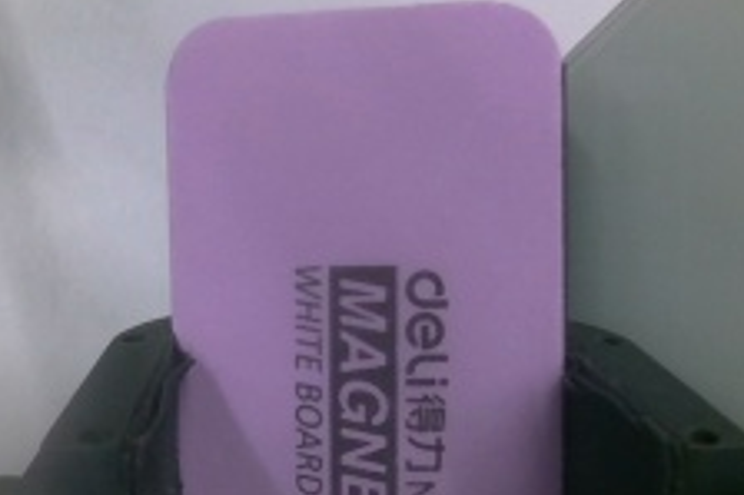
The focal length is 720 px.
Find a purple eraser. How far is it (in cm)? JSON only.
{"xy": [363, 121], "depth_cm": 8.0}
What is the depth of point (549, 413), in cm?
8.2
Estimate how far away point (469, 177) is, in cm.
8.0
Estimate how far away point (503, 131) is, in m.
0.08
